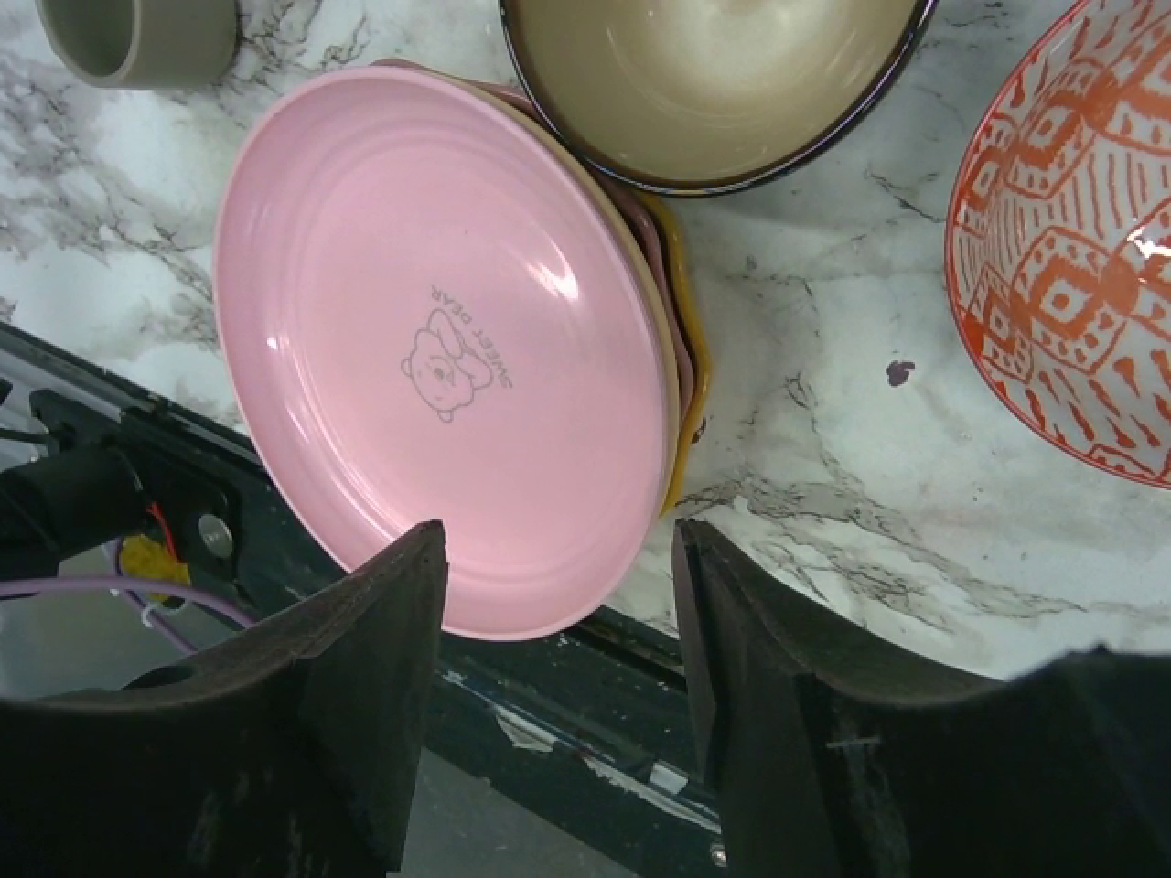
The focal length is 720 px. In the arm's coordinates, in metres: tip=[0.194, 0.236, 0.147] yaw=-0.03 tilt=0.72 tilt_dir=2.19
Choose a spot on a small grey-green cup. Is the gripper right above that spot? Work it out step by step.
Small grey-green cup: at (196, 37)
Going straight down, the gripper lands at: (678, 448)
Error right in the image ≈ -0.226 m
Error up in the image ≈ 0.136 m
Image right, in the arm's axes = (cos(yaw), sin(yaw)) = (cos(-0.03), sin(-0.03)) = (1.000, -0.030)
Image up, in the arm's axes = (-sin(yaw), cos(yaw)) = (0.030, 1.000)
Move = error right × image right + error up × image up = -0.226 × (1.000, -0.030) + 0.136 × (0.030, 1.000) = (-0.222, 0.143) m
Target = tip + move = (0.194, 0.236) + (-0.222, 0.143) = (-0.028, 0.379) m
Distance to move = √((-0.222)² + 0.143²) = 0.264 m
Lined up (within 0.02 m)? 0.264 ≥ 0.02, so no
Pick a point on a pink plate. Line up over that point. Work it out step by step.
Pink plate: at (436, 330)
Going straight down, the gripper lands at: (678, 448)
Error right in the image ≈ -0.102 m
Error up in the image ≈ 0.024 m
Image right, in the arm's axes = (cos(yaw), sin(yaw)) = (cos(-0.03), sin(-0.03)) = (1.000, -0.030)
Image up, in the arm's axes = (-sin(yaw), cos(yaw)) = (0.030, 1.000)
Move = error right × image right + error up × image up = -0.102 × (1.000, -0.030) + 0.024 × (0.030, 1.000) = (-0.101, 0.027) m
Target = tip + move = (0.194, 0.236) + (-0.101, 0.027) = (0.093, 0.263) m
Distance to move = √((-0.101)² + 0.027²) = 0.105 m
Lined up to begin with (within 0.02 m)? 0.105 ≥ 0.02, so no
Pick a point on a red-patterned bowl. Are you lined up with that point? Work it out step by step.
Red-patterned bowl: at (1058, 220)
Going straight down, the gripper lands at: (678, 448)
Error right in the image ≈ 0.087 m
Error up in the image ≈ 0.060 m
Image right, in the arm's axes = (cos(yaw), sin(yaw)) = (cos(-0.03), sin(-0.03)) = (1.000, -0.030)
Image up, in the arm's axes = (-sin(yaw), cos(yaw)) = (0.030, 1.000)
Move = error right × image right + error up × image up = 0.087 × (1.000, -0.030) + 0.060 × (0.030, 1.000) = (0.089, 0.057) m
Target = tip + move = (0.194, 0.236) + (0.089, 0.057) = (0.283, 0.293) m
Distance to move = √(0.089² + 0.057²) = 0.106 m
Lined up (within 0.02 m)? 0.106 ≥ 0.02, so no
